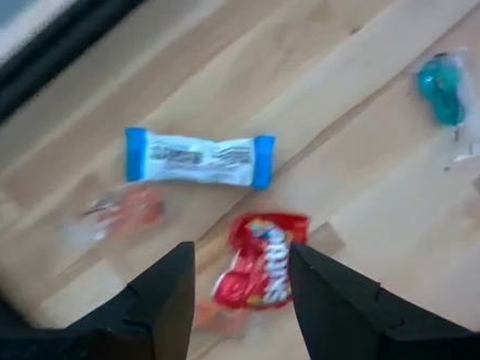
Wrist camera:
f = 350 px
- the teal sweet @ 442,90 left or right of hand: Right
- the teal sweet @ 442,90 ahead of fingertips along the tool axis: 5.4 inches
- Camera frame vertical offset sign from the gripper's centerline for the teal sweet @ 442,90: Up
